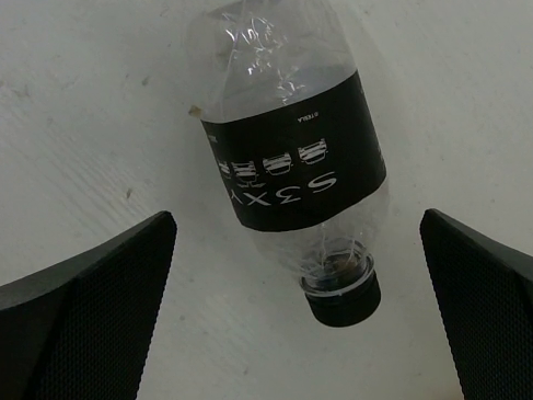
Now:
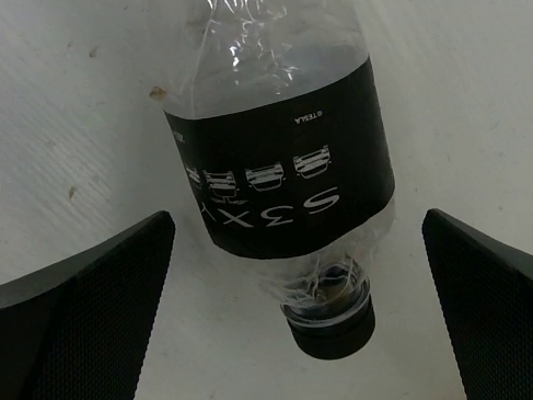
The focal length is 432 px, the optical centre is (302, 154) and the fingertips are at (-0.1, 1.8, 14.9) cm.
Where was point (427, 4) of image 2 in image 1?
[411, 28]
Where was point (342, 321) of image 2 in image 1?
[350, 290]
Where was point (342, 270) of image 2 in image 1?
[346, 245]
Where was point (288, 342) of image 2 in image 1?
[309, 320]
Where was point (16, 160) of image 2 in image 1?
[87, 168]
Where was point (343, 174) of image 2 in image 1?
[339, 161]
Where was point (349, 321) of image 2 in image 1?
[357, 291]
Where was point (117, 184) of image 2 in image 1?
[164, 186]
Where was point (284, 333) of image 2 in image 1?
[305, 314]
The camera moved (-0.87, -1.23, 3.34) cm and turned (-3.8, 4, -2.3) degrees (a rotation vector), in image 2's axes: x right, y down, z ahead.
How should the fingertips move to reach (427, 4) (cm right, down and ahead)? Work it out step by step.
Same point in image 1: (411, 28)
Lens distortion: small
With the camera's turn undone = (411, 28) rotated by (3.8, -4, 2.3) degrees = (387, 2)
Disparity in x = 387 - 427 = -40 px
Pixels from centre = 387 - 302 = 85 px
Depth = (focal length · move right - pixels from centre · move ahead) / disparity = (432 · (-0.87) - 85 · 3.34) / (-40) = (-375.84 - 283.9) / (-40) = -659.74 / (-40) = 16.5 cm
Right of the camera = (x - centre x) · depth / focal length = (427 - 302) · 16.5 / 432 = 4.8 cm
Down from the camera = (y - centre y) · depth / focal length = (4 - 154) · 16.5 / 432 = -5.7 cm
From the fingertips = (right, down, depth) - fingertips = (4.8, -5.7, 16.5) - (-0.1, 1.8, 14.9) = (4.9, -7.5, 1.6) cm
Between the fingers? no
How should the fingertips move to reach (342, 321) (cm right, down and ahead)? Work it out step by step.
Same point in image 1: (350, 290)
Lens distortion: small
With the camera's turn undone = (350, 290) rotated by (3.8, -4, 2.3) degrees = (314, 260)
Disparity in y = 260 - 321 = -61 px
Pixels from centre = 260 - 154 = 106 px
Depth = (focal length · move down - pixels from centre · move ahead) / disparity = (432 · (-1.23) - 106 · 3.34) / (-61) = (-531.36 - 354.04) / (-61) = -885.4 / (-61) = 14.5 cm
Right of the camera = (x - centre x) · depth / focal length = (342 - 302) · 14.5 / 432 = 1.3 cm
Down from the camera = (y - centre y) · depth / focal length = (321 - 154) · 14.5 / 432 = 5.6 cm
From the fingertips = (right, down, depth) - fingertips = (1.3, 5.6, 14.5) - (-0.1, 1.8, 14.9) = (1.4, 3.8, -0.4) cm
Between the fingers? no
